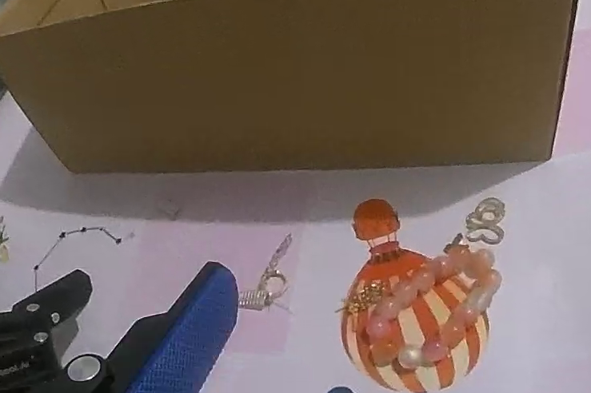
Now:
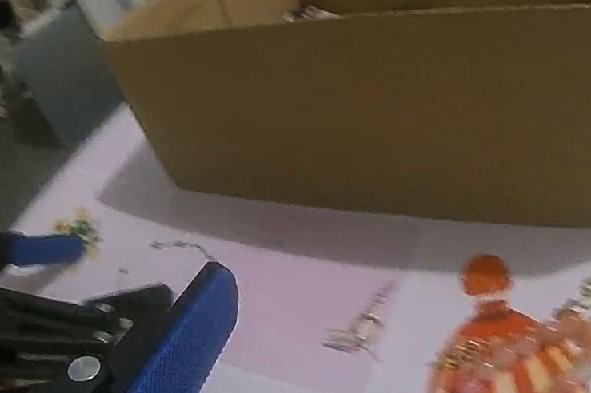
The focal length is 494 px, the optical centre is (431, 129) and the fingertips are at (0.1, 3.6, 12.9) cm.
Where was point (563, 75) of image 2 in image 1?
[426, 30]
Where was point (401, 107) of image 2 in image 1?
[276, 71]
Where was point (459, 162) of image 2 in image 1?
[336, 116]
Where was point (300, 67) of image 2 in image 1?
[175, 44]
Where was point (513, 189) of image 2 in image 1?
[390, 136]
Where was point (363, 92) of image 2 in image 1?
[238, 60]
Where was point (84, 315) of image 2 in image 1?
[16, 321]
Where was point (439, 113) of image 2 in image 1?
[312, 73]
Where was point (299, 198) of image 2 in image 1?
[190, 166]
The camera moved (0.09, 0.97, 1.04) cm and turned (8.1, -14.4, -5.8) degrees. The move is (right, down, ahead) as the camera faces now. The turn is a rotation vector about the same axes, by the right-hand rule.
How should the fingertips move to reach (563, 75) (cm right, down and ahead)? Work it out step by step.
Match in image 1: (426, 30)
Lens distortion: small
Without the rotation = (426, 30) rotated by (-8.1, 14.4, 5.8) degrees = (558, 106)
Parallax in y = 106 - 75 = 31 px
Pixels from centre = 106 - 129 = -23 px
Depth = (focal length × move down - pixels from centre × move ahead) / parallax = (494 × 0.97 - (-23) × 1.04) / 31 = (479.18 - (-23.92)) / 31 = 503.1 / 31 = 16.2 cm
Right of the camera ≈ 4.5 cm
Down from the camera ≈ -1.8 cm
From the fingertips = (right, down, depth) - fingertips = (4.5, -1.8, 16.2) - (0.1, 3.6, 12.9) = (4.4, -5.4, 3.3) cm
Would closing now pinch that exact spot? no
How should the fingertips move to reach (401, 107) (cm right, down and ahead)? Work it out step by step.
Match in image 1: (276, 71)
Lens distortion: too large to triangulate
Depth ≈ 19.6 cm
Right of the camera = (x - centre x) × depth / focal length = (401 - 431) × 19.6 / 494 = -1.2 cm
Down from the camera = (y - centre y) × depth / focal length = (107 - 129) × 19.6 / 494 = -0.9 cm
From the fingertips = (right, down, depth) - fingertips = (-1.2, -0.9, 19.6) - (0.1, 3.6, 12.9) = (-1.3, -4.5, 6.7) cm
Would closing now pinch that exact spot? no
